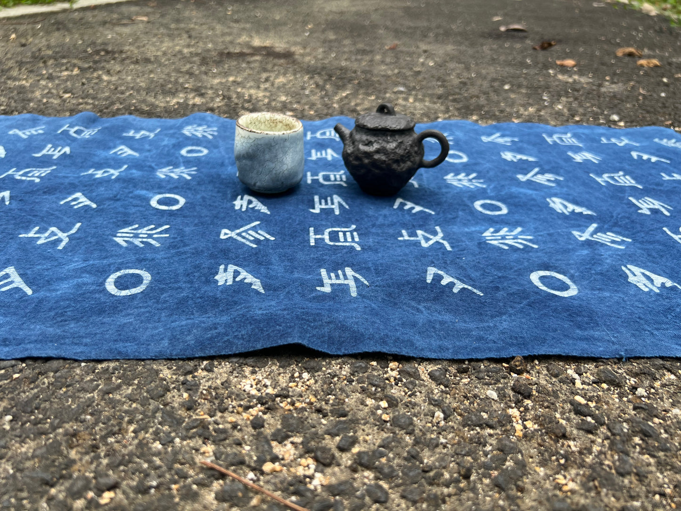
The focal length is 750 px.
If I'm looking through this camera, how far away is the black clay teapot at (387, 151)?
Approximately 74.5 centimeters.
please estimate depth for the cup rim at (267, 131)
Approximately 74.6 centimeters.
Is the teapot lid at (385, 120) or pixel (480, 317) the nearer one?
Pixel (480, 317) is closer to the camera.
